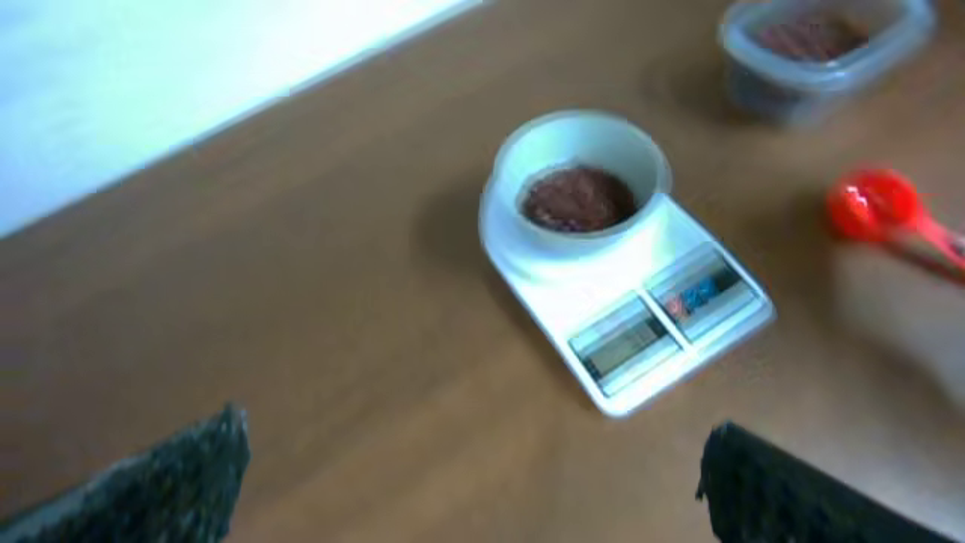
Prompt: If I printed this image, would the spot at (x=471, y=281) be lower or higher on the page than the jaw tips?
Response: Higher.

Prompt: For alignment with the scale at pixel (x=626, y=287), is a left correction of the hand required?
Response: No.

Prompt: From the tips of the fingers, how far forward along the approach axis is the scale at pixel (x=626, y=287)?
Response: About 10.2 inches.

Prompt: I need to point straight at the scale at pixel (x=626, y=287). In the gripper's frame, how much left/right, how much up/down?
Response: 4.3 inches to the right; 4.0 inches down.

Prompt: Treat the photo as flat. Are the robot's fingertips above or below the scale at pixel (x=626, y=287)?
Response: Below.

